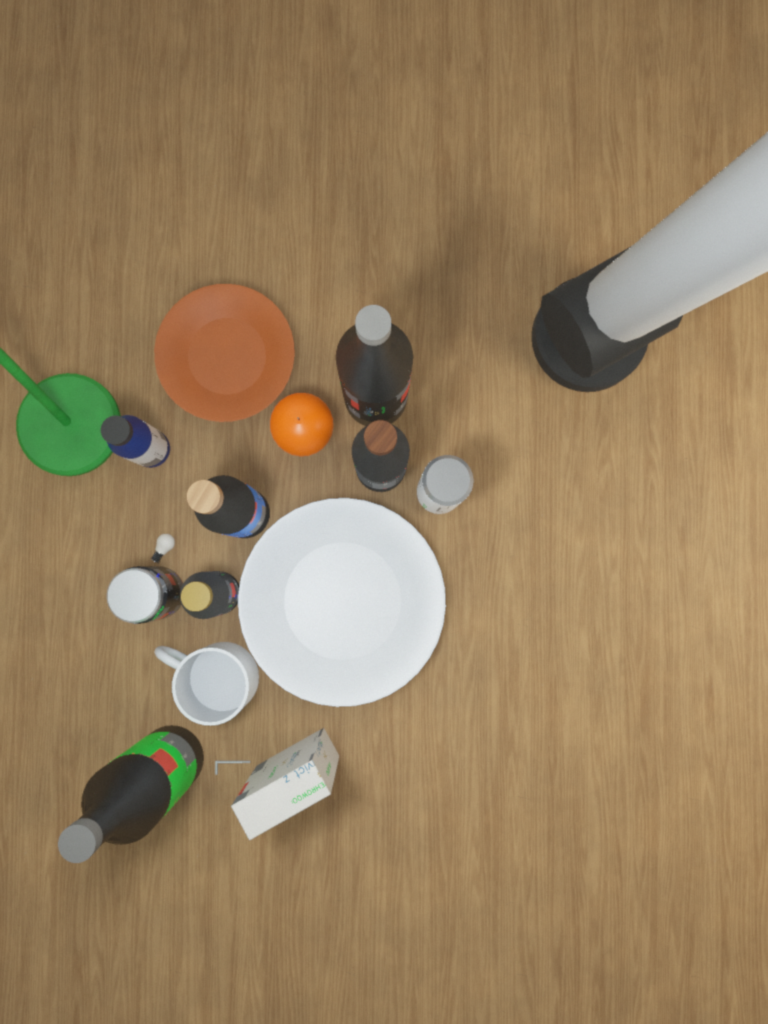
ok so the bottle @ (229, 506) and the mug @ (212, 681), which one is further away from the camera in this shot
the mug
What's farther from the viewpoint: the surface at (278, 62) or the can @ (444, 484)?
the surface at (278, 62)
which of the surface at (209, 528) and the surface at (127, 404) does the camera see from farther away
the surface at (127, 404)
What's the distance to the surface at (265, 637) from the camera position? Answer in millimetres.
963 mm
